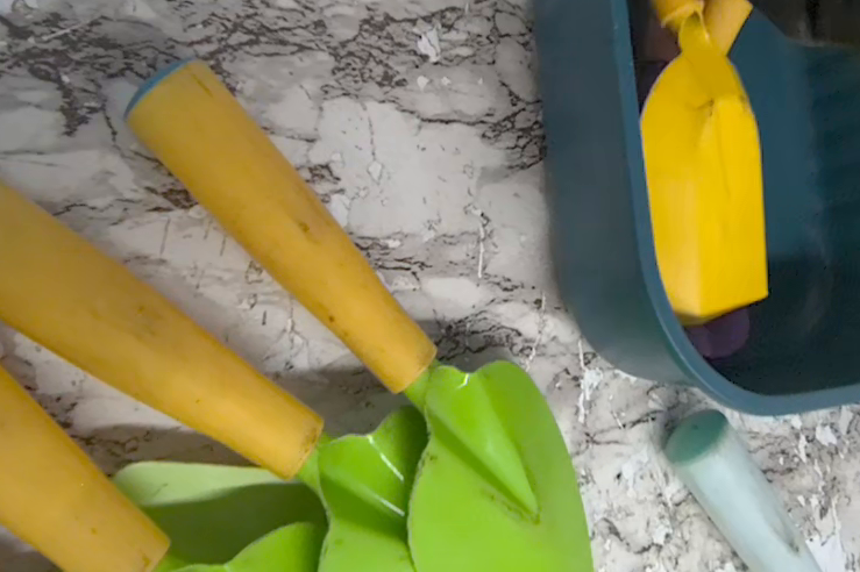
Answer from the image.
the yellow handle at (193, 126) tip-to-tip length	100 mm
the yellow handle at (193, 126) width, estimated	22 mm
